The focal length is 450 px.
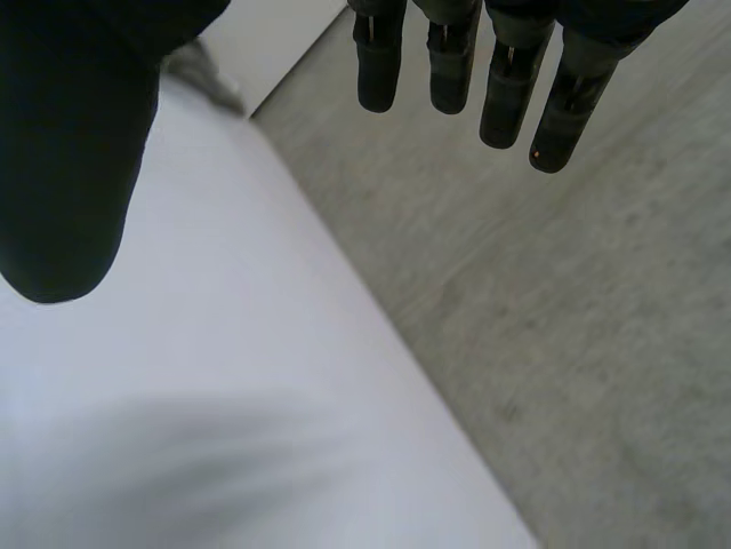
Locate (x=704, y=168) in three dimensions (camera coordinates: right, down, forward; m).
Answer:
(0.423, -0.126, 0.549)

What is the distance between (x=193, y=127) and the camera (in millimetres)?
655

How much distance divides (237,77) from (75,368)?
78.4cm

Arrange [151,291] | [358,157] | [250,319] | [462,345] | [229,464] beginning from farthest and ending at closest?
[358,157] > [462,345] > [250,319] > [151,291] > [229,464]

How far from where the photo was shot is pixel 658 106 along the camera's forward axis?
1.929ft

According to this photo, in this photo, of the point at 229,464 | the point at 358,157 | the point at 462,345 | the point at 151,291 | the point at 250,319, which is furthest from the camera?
the point at 358,157

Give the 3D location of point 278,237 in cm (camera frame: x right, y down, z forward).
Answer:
(-11.3, -4.5, 61.0)

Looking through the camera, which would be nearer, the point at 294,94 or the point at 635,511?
the point at 635,511

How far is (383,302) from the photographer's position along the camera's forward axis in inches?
29.09

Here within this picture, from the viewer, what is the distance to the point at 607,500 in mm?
534

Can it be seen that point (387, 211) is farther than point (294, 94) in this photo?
No

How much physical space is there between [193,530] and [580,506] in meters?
0.50

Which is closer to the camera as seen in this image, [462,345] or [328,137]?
[462,345]

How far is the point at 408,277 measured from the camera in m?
0.73

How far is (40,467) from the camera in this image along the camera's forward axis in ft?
0.65

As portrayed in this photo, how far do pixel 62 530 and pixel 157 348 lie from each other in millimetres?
126

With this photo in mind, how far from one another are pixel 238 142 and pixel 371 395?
1.687ft

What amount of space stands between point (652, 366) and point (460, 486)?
27.3cm

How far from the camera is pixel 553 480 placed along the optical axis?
1.858 feet

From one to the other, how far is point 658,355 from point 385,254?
0.41m

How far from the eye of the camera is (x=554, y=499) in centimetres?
56.2

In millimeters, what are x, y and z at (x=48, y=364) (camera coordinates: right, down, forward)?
(-164, 49, 234)

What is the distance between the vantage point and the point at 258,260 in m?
0.51
